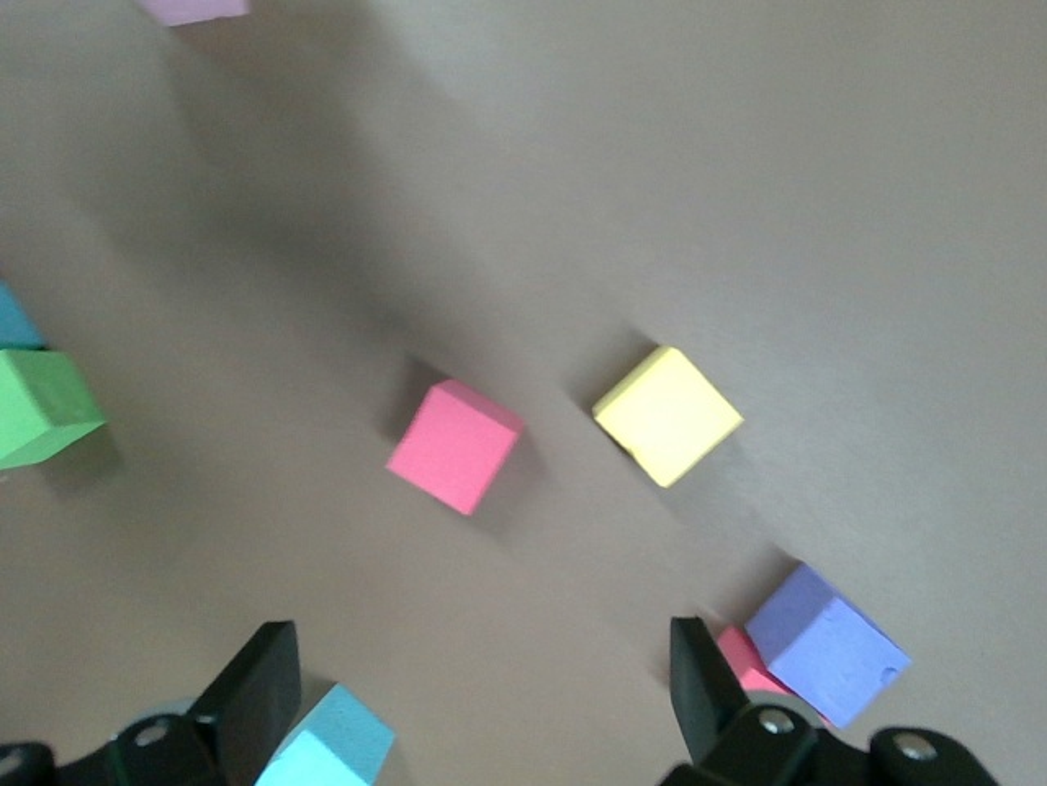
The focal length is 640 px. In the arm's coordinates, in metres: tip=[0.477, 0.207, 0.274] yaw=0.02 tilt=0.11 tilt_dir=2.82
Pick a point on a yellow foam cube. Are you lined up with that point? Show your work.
Yellow foam cube: at (663, 413)
Spot straight below the gripper: (548, 449)
Gap right in the image ≈ 0.071 m
Gap up in the image ≈ 0.032 m
Image right, in the arm's axes = (cos(yaw), sin(yaw)) = (cos(0.02), sin(0.02)) = (1.000, 0.020)
Image up, in the arm's axes = (-sin(yaw), cos(yaw)) = (-0.020, 1.000)
Move = gap right * image right + gap up * image up = 0.071 * (1.000, 0.020) + 0.032 * (-0.020, 1.000) = (0.070, 0.033) m
Target = tip + move = (0.477, 0.207) + (0.070, 0.033) = (0.547, 0.240) m
Length of the move = sqrt(0.070^2 + 0.033^2) = 0.077 m
Lined up (within 0.02 m)? 0.077 >= 0.02, so no
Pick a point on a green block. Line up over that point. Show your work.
Green block: at (49, 410)
Spot straight below the gripper: (548, 449)
Gap right in the image ≈ -0.330 m
Gap up in the image ≈ 0.032 m
Image right, in the arm's axes = (cos(yaw), sin(yaw)) = (cos(0.02), sin(0.02)) = (1.000, 0.020)
Image up, in the arm's axes = (-sin(yaw), cos(yaw)) = (-0.020, 1.000)
Move = gap right * image right + gap up * image up = -0.330 * (1.000, 0.020) + 0.032 * (-0.020, 1.000) = (-0.331, 0.025) m
Target = tip + move = (0.477, 0.207) + (-0.331, 0.025) = (0.146, 0.232) m
Length of the move = sqrt((-0.331)^2 + 0.025^2) = 0.332 m
Already lined up (within 0.02 m)? 0.332 >= 0.02, so no
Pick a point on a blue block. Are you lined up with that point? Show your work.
Blue block: at (815, 642)
Spot straight below the gripper: (548, 449)
Gap right in the image ≈ 0.163 m
Gap up in the image ≈ -0.107 m
Image right, in the arm's axes = (cos(yaw), sin(yaw)) = (cos(0.02), sin(0.02)) = (1.000, 0.020)
Image up, in the arm's axes = (-sin(yaw), cos(yaw)) = (-0.020, 1.000)
Move = gap right * image right + gap up * image up = 0.163 * (1.000, 0.020) + (-0.107) * (-0.020, 1.000) = (0.165, -0.104) m
Target = tip + move = (0.477, 0.207) + (0.165, -0.104) = (0.642, 0.103) m
Length of the move = sqrt(0.165^2 + (-0.104)^2) = 0.195 m
Lined up (within 0.02 m)? 0.195 >= 0.02, so no
